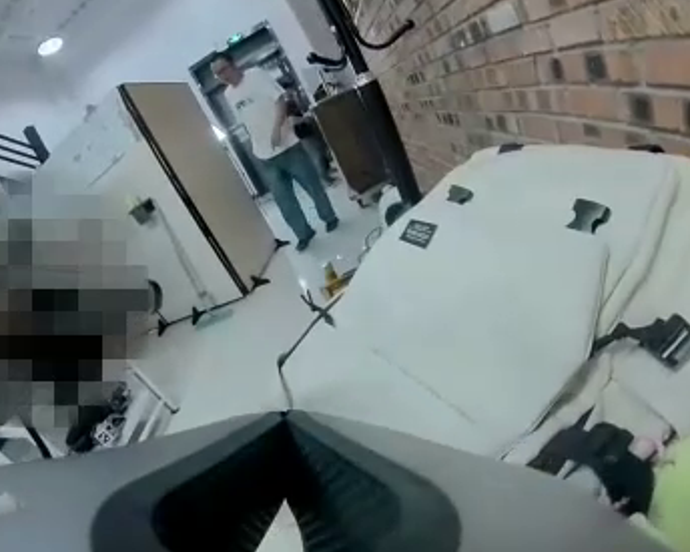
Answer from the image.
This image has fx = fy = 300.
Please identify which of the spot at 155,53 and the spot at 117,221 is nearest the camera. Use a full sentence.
In the depth comparison of the spot at 155,53 and the spot at 117,221, the closer one is the spot at 117,221.
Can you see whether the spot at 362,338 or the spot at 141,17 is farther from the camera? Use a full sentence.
Checking the spot at 362,338 against the spot at 141,17, the farther from the camera turns out to be the spot at 141,17.
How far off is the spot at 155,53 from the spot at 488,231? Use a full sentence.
Measured in 3D, the distance from the spot at 488,231 to the spot at 155,53 is 6.51m.
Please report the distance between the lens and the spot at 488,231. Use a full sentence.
In camera coordinates, the spot at 488,231 has a depth of 0.28m.
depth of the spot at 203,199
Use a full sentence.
The depth at the spot at 203,199 is 2.04m.
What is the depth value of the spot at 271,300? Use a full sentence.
The range from the camera to the spot at 271,300 is 2.12m.
